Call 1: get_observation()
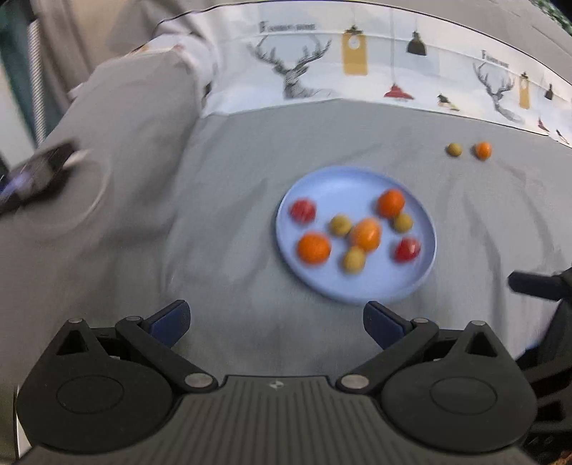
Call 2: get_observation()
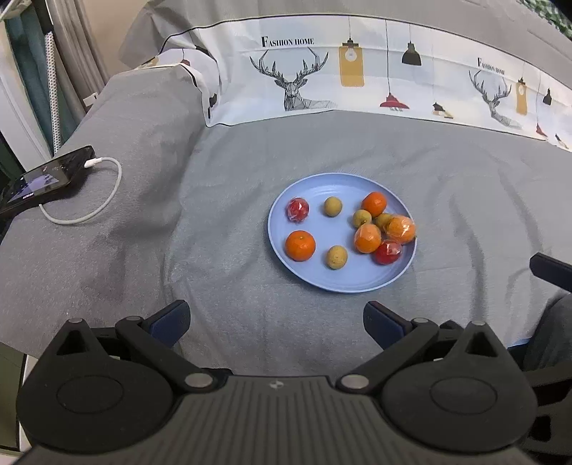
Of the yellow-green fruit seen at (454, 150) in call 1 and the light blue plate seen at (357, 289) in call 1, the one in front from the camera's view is the light blue plate.
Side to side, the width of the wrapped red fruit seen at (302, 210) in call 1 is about three centimetres.
